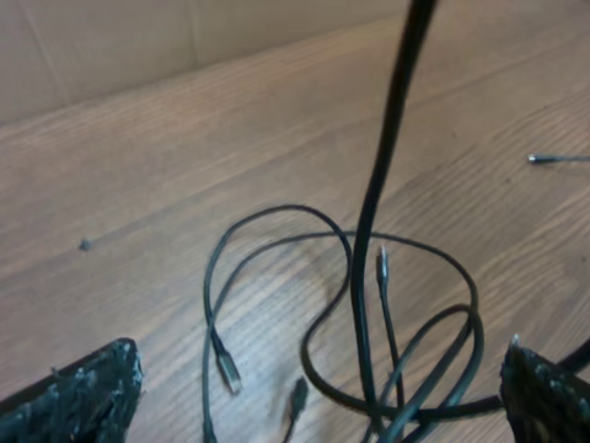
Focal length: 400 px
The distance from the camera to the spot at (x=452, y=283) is 37.2cm.
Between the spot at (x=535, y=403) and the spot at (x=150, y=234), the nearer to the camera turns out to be the spot at (x=535, y=403).
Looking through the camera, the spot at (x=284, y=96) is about 48.3cm away.
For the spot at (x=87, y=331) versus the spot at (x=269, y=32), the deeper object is the spot at (x=269, y=32).
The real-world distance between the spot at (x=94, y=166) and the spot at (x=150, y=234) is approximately 9.7cm.
